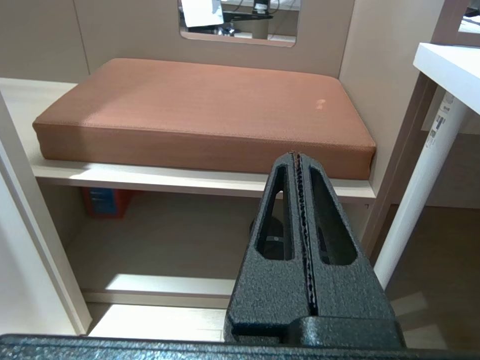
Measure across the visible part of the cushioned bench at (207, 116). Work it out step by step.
Actual span ~ 65.6 cm
Opposite edges: (49, 106), (366, 127)
Span in the image = sqrt((366 - 49)**2 + (127 - 106)**2) = 318 px
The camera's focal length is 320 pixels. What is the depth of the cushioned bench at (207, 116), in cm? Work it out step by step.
Distance = focal length * actual span / span in the image = 320 * 65.6 / 318 = 66.0 cm
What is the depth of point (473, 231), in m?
1.171
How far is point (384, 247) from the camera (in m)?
0.631
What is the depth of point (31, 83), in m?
0.948
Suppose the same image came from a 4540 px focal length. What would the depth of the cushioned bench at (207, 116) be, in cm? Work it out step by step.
Distance = focal length * actual span / span in the image = 4540 * 65.6 / 318 = 936.6 cm
